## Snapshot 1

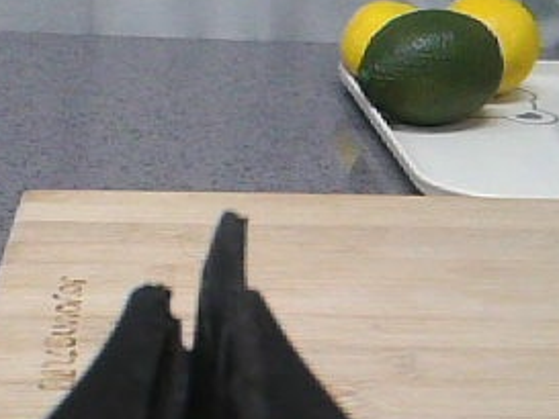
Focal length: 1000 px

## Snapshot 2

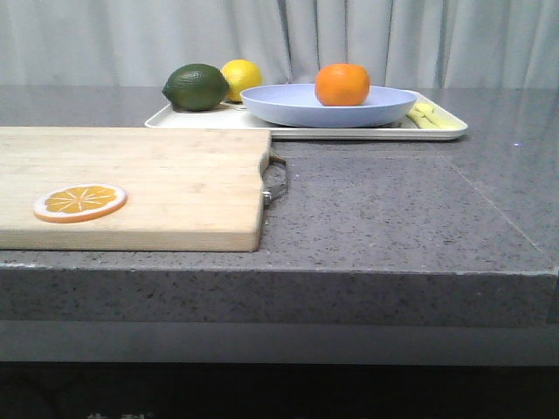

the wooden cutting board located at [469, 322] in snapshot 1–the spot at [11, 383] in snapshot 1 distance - 14.8cm.
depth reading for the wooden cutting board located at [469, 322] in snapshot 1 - 33.7cm.
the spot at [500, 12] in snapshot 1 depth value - 63.2cm.
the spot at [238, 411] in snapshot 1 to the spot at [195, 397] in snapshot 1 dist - 2.4cm.
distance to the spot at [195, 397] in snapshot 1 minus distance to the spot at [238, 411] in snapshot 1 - 2.3cm.
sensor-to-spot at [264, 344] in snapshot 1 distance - 10.5cm.
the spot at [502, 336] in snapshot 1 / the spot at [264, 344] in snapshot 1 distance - 23.8cm.
